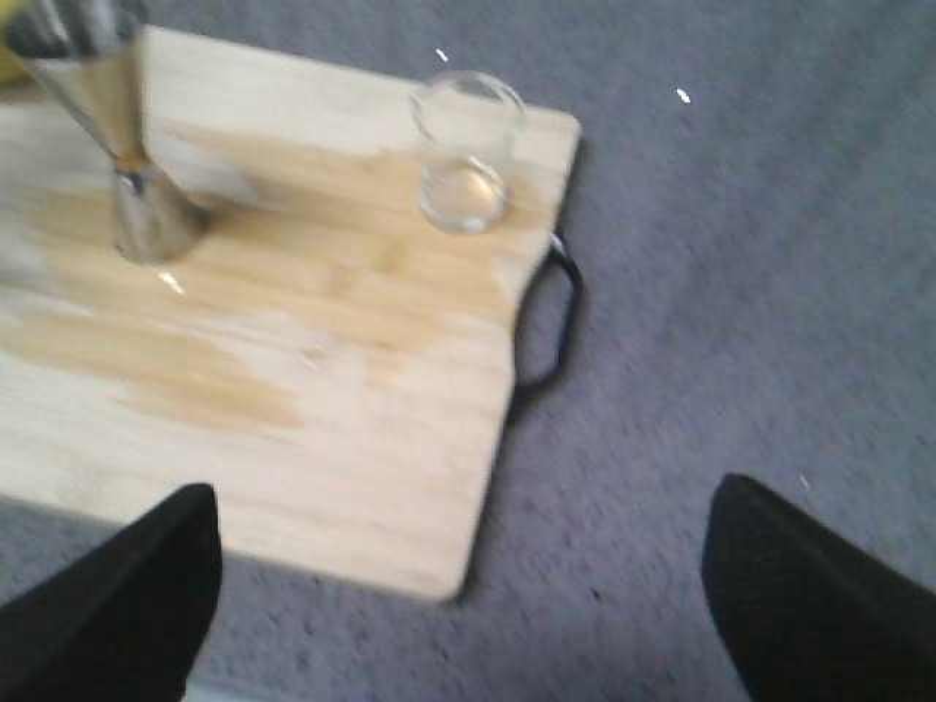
(1) After rotating the picture half a turn, is the black handle at <528, 388> on the right or left of the jigger at <76, 44>?
[A] right [B] left
Solution: [B]
(2) If the black handle at <528, 388> rolls and bumps the jigger at <76, 44>, does the jigger at <76, 44> get pushed left or right as the camera sees it?
[A] right [B] left
Solution: [B]
